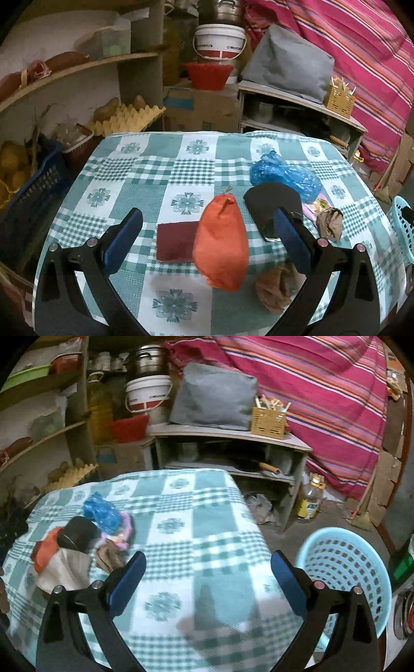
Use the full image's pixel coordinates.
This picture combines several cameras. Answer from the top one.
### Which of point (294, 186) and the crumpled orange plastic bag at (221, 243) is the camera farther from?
Point (294, 186).

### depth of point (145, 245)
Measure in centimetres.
About 17.6 centimetres.

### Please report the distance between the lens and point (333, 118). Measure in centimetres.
About 70.8 centimetres.

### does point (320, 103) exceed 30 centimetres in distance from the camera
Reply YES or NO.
YES.

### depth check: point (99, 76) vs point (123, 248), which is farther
Point (99, 76).

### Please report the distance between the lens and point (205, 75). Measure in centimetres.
About 63.8 centimetres.

